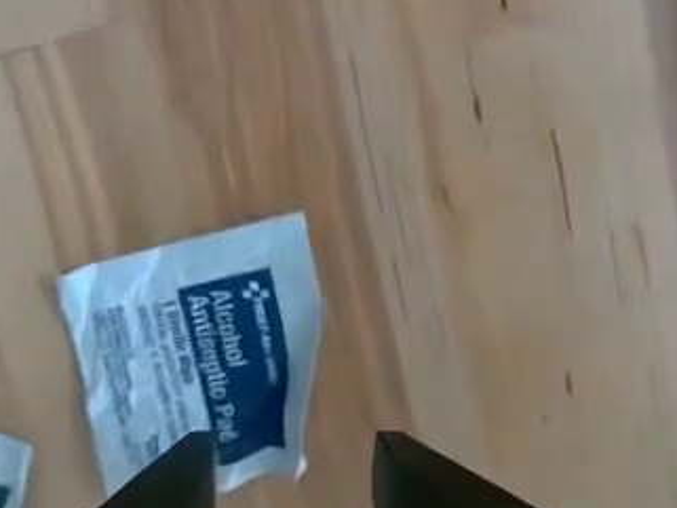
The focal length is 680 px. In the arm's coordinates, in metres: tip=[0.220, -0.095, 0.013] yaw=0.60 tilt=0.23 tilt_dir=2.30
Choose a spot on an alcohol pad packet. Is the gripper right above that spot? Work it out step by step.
Alcohol pad packet: pixel (195, 372)
Where the gripper would land: (297, 411)
Gap right in the picture: about -0.021 m
Gap up in the picture: about 0.008 m
Picture right, in the arm's axes = (cos(yaw), sin(yaw)) = (cos(0.60), sin(0.60)) = (0.825, 0.565)
Picture up, in the arm's axes = (-sin(yaw), cos(yaw)) = (-0.565, 0.825)
Move = gap right * picture right + gap up * picture up = -0.021 * (0.825, 0.565) + 0.008 * (-0.565, 0.825) = (-0.022, -0.005) m
Target = tip + move = (0.220, -0.095) + (-0.022, -0.005) = (0.198, -0.100) m
Distance to move = sqrt((-0.022)^2 + (-0.005)^2) = 0.023 m
Lined up (within 0.02 m)? 0.023 >= 0.02, so no
